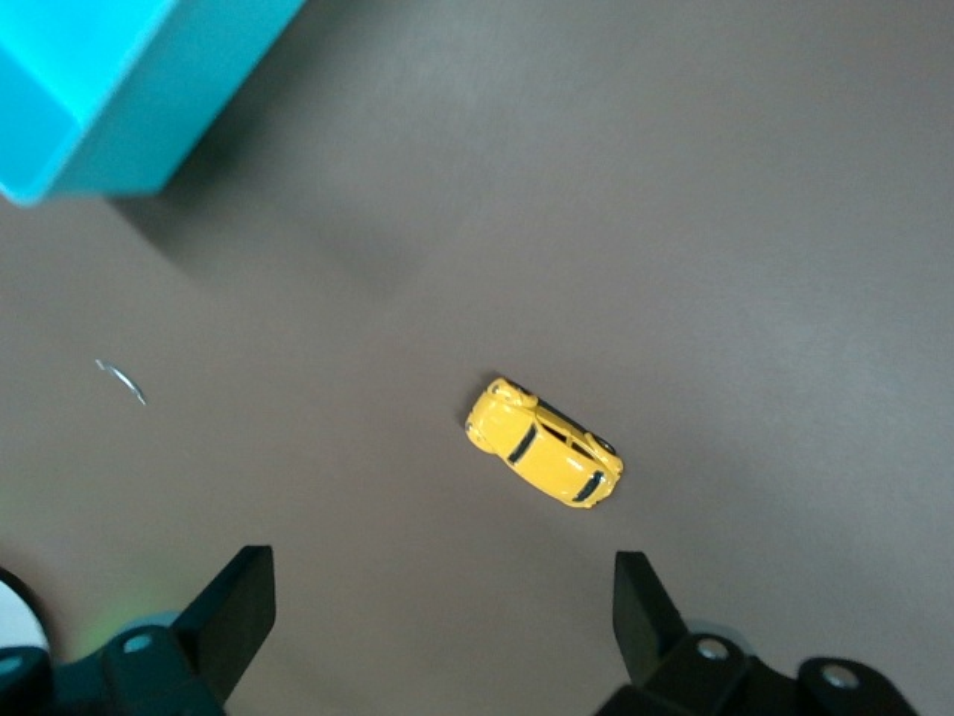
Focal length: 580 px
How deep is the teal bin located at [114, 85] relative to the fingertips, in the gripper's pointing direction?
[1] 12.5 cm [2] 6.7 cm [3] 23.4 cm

1

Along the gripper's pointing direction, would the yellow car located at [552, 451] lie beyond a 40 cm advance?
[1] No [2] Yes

1

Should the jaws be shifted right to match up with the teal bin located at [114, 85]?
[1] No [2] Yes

1

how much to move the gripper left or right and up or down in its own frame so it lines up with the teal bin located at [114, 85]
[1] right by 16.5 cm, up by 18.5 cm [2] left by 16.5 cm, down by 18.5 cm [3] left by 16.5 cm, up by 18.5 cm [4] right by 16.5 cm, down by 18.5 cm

3

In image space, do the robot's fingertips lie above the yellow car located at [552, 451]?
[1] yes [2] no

2

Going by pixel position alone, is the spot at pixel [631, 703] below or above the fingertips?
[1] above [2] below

2

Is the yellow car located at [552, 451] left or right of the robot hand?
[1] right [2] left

1

